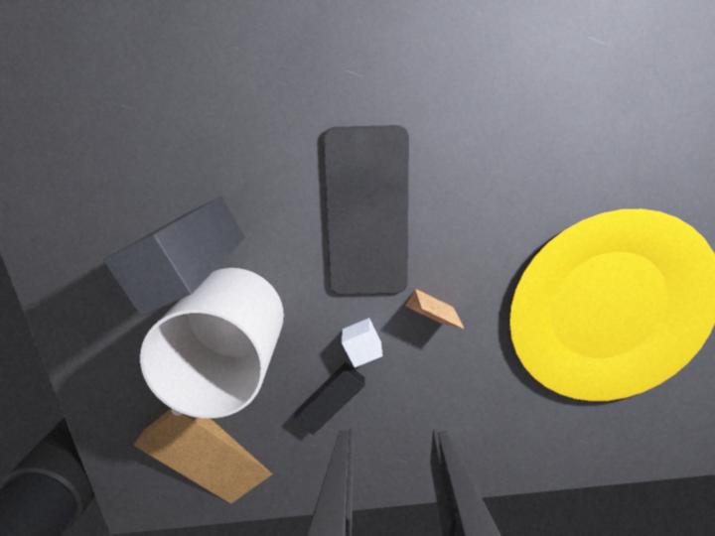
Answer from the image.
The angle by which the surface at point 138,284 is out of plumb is 90°.
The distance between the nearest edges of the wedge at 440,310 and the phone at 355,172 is 10 millimetres.
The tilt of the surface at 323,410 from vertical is 90°.
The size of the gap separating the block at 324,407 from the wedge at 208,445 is 76 millimetres.
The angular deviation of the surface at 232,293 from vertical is 0°.
